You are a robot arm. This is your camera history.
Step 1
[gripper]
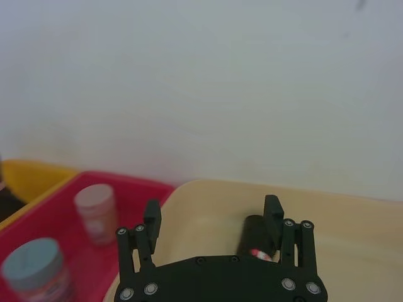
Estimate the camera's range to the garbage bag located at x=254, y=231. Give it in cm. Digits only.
34.8
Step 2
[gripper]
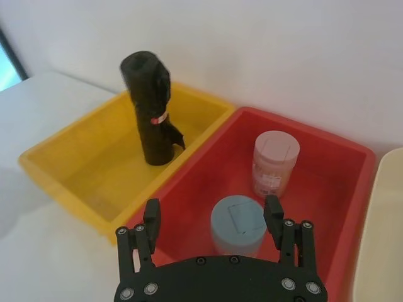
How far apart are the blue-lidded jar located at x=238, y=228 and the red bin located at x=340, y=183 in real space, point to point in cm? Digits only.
19.4
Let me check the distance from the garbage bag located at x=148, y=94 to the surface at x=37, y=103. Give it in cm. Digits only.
37.6
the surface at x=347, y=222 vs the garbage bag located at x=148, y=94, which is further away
garbage bag located at x=148, y=94
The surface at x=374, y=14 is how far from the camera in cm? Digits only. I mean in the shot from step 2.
23.3
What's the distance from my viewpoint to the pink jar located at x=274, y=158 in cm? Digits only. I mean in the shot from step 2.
26.9
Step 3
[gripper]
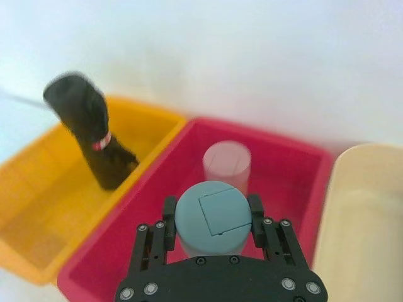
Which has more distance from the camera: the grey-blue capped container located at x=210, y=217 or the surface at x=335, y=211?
surface at x=335, y=211
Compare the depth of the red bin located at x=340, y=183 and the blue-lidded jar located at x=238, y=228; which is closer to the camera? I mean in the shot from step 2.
blue-lidded jar
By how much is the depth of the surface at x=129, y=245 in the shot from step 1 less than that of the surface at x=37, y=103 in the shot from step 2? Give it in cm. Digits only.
37.5
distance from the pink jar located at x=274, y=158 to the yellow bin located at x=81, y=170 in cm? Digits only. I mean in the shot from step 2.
28.4
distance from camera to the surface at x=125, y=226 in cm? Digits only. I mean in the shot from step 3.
25.5
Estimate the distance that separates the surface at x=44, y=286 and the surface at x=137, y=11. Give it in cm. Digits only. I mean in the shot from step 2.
38.4
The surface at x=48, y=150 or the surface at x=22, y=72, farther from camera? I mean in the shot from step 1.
surface at x=48, y=150
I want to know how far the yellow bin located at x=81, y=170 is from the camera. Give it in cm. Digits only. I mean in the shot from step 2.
37.5
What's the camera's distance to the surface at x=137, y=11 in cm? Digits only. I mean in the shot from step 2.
37.5
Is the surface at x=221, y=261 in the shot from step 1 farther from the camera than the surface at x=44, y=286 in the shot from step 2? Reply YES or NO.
NO
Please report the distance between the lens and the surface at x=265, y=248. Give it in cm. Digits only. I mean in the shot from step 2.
28.1
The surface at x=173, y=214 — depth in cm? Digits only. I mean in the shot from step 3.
15.0
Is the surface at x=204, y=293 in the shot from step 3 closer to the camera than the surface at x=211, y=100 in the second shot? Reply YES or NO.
YES
